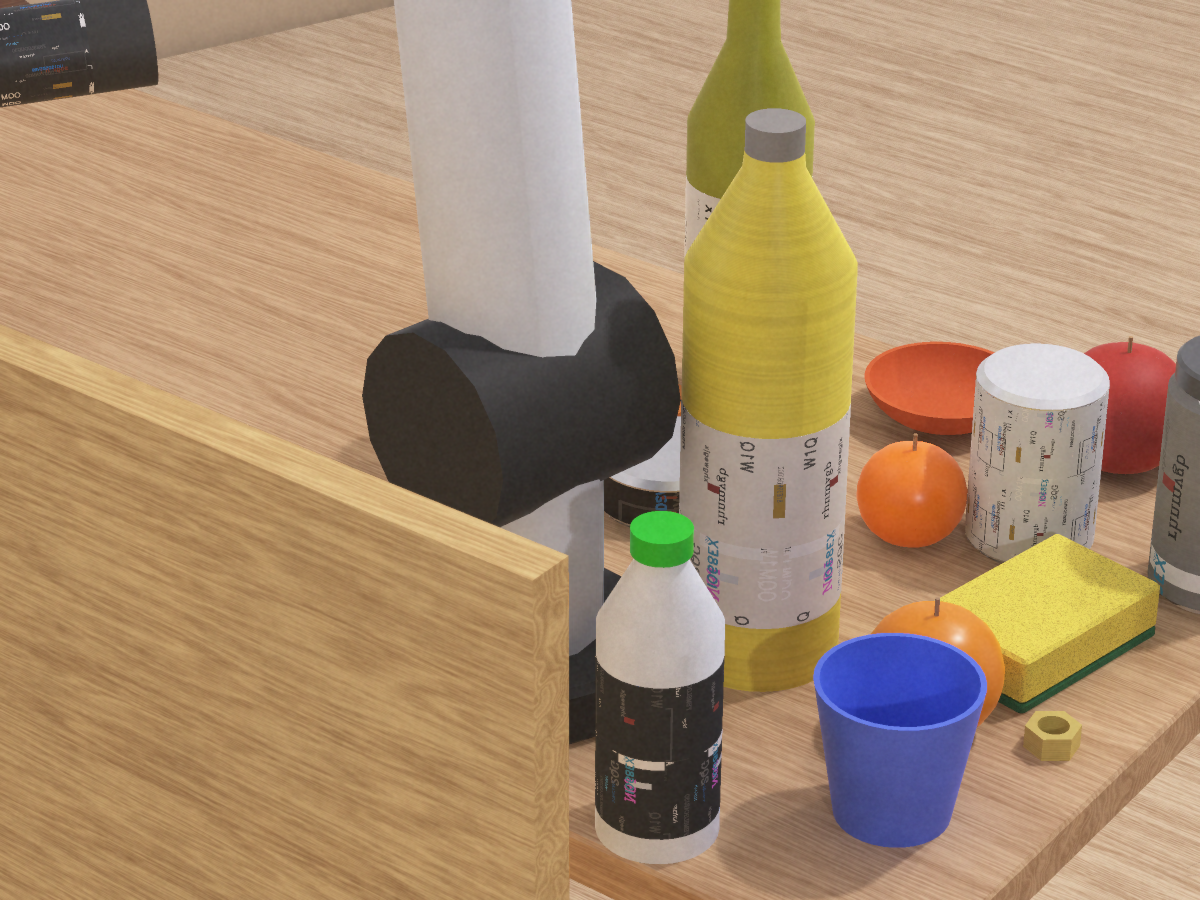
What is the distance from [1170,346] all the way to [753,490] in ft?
6.491

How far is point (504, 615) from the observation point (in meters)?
1.041

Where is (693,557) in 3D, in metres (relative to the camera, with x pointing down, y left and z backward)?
(0.057, -0.049, -1.598)

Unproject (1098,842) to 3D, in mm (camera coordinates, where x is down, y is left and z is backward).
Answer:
(342, -434, -2647)

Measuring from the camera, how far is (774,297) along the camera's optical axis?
1.501 meters

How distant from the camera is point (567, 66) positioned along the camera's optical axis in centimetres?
145.4

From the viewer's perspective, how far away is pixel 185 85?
4.083m

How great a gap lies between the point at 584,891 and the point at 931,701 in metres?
1.103

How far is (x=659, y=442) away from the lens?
1.554m

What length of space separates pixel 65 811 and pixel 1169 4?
335.4 centimetres

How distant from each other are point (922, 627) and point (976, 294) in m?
2.043

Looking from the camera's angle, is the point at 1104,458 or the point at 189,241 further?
the point at 189,241

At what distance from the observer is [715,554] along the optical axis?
158.4 cm

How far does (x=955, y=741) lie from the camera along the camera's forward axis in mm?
1466

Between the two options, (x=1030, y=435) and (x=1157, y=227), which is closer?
(x=1030, y=435)

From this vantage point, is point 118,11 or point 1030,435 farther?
point 118,11

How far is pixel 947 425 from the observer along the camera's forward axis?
1827mm
